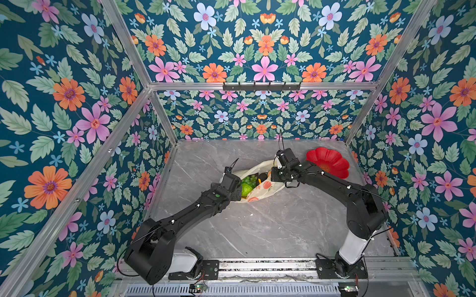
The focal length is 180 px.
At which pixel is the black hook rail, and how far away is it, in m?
(254, 87), 0.944 m
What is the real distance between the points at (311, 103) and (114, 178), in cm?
104.5
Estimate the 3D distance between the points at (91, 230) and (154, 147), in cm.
51.4
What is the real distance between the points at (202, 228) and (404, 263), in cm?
92.1
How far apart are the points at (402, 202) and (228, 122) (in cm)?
100.0
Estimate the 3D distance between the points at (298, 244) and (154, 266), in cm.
61.2
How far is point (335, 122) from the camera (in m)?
1.17
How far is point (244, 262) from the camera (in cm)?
78.6
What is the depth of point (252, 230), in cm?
86.5
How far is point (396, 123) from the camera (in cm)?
85.5
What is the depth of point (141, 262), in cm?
42.4
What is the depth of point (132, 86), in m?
0.85
